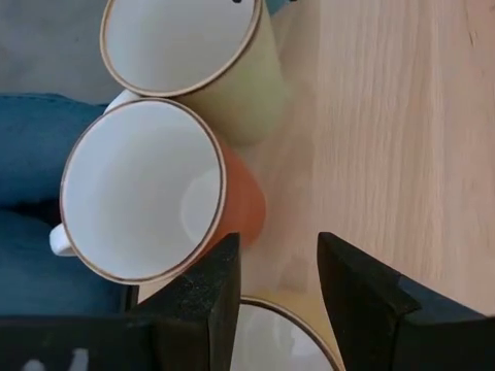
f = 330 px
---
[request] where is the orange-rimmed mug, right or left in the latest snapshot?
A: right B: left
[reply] B
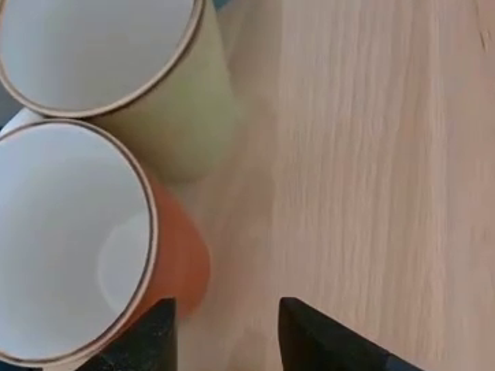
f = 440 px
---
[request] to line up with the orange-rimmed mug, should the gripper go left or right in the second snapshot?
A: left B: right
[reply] A
